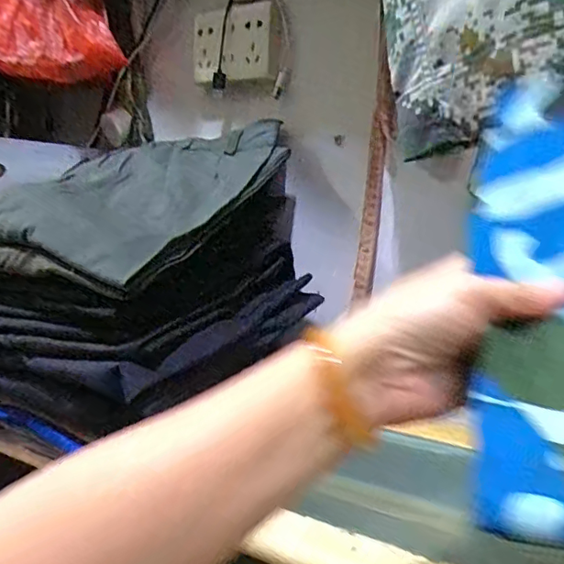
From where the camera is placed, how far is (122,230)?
20.05 inches

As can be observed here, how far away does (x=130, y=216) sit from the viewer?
0.53 metres

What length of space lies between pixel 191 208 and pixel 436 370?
1.124 feet

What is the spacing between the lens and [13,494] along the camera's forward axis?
0.23 metres

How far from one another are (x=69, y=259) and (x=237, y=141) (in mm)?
260

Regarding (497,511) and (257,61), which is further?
(257,61)

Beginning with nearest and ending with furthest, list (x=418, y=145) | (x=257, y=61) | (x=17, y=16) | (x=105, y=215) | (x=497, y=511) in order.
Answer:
(x=497, y=511), (x=418, y=145), (x=105, y=215), (x=257, y=61), (x=17, y=16)

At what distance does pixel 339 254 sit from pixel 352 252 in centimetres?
1.6

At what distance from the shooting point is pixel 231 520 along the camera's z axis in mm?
233

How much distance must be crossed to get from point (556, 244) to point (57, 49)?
664 mm

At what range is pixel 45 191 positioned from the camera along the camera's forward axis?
0.56 m

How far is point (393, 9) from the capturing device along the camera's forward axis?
1.564 feet

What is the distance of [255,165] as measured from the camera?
0.59 m

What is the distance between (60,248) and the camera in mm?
456

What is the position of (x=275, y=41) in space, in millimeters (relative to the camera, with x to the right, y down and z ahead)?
(-7, -285, 651)

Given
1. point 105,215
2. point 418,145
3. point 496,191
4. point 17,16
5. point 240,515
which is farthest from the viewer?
point 17,16

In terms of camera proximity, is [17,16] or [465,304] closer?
[465,304]

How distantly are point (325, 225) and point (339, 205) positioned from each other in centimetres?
2.9

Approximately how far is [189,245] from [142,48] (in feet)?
1.35

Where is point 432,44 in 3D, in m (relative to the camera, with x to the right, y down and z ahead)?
(0.125, -0.198, 0.453)

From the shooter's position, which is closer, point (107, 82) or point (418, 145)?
point (418, 145)

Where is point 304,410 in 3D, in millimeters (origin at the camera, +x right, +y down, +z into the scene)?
(10, 57, 239)

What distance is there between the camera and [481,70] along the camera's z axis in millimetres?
419
